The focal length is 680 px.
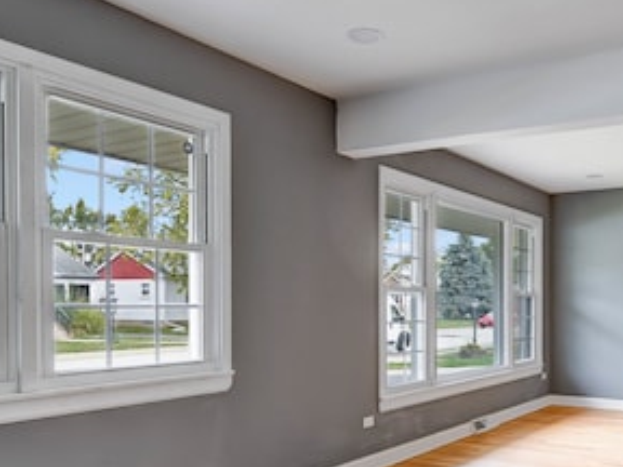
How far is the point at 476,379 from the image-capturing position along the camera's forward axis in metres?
6.25

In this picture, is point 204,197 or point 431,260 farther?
point 431,260

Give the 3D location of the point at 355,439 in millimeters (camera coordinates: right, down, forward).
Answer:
(329, 1477, 4786)

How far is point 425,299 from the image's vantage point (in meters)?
5.68

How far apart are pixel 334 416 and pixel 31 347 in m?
2.19

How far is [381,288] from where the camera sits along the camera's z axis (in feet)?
16.8

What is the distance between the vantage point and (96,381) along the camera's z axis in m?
3.26

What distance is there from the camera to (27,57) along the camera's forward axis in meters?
3.12

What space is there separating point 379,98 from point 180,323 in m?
1.95

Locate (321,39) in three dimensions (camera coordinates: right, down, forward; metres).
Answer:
(0.07, -1.02, 3.71)

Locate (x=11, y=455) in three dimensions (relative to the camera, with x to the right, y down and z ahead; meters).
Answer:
(-1.21, 0.92, 2.97)

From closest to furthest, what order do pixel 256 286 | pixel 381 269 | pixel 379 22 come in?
1. pixel 379 22
2. pixel 256 286
3. pixel 381 269

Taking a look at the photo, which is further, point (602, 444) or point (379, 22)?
point (602, 444)

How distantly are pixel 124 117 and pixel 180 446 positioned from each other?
5.52 feet

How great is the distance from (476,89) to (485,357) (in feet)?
11.5

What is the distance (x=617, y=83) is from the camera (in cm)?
359

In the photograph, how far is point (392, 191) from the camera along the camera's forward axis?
5.41 m

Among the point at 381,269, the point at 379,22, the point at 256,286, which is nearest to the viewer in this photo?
the point at 379,22

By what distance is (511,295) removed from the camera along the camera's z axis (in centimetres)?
705

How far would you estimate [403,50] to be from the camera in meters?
3.79

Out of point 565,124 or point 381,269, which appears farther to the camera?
point 381,269

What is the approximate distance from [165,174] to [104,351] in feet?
3.17

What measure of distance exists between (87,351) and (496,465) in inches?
124
